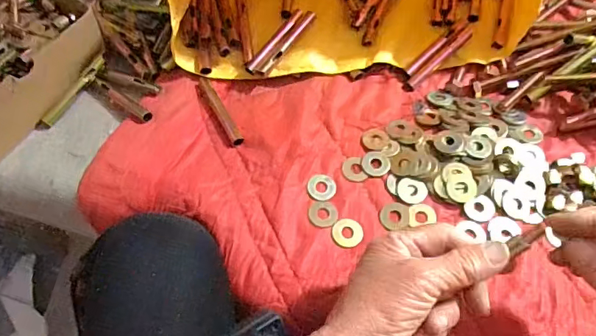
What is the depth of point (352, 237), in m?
0.388
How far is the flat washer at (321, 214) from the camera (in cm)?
39.6
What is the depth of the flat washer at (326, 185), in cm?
40.8
